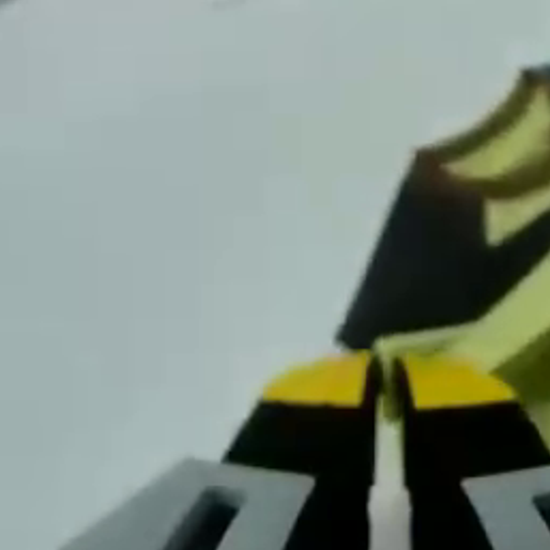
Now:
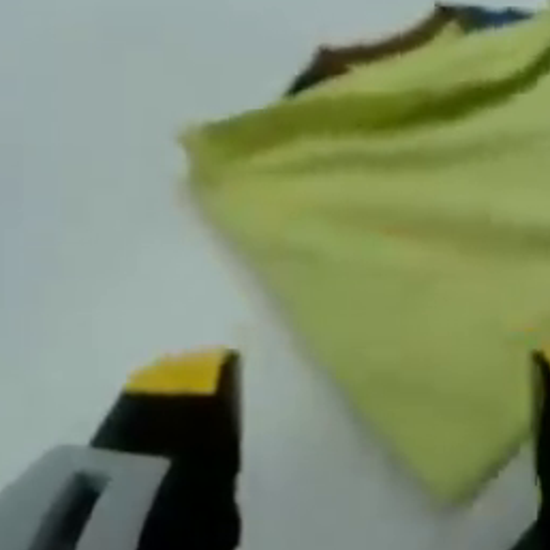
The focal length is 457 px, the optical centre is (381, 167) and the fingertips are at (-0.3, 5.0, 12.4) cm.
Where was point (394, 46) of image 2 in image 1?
[486, 130]
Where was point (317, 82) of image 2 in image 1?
[421, 193]
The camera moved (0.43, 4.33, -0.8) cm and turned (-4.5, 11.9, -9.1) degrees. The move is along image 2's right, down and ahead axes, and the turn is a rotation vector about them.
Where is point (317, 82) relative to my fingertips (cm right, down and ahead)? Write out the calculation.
Same point in image 1: (421, 193)
Lens distortion: small
Corrected for the turn = (421, 193) rotated by (4.5, -11.9, 9.1) degrees = (324, 156)
Shift in y = 156 - 82 = 74 px
Pixels from centre = 156 - 167 = -11 px
Depth = (focal length * move down - pixels from centre * move ahead) / shift = (457 * 4.33 - (-11) * (-0.8)) / 74 = (1978.81 - 8.8) / 74 = 1970.01 / 74 = 26.6 cm
Right of the camera ≈ -3.8 cm
Down from the camera ≈ -5.1 cm
From the fingertips = (right, down, depth) - fingertips = (-3.8, -5.1, 26.6) - (-0.3, 5.0, 12.4) = (-3.5, -10.1, 14.2) cm
Is that point where the fingertips would close? no
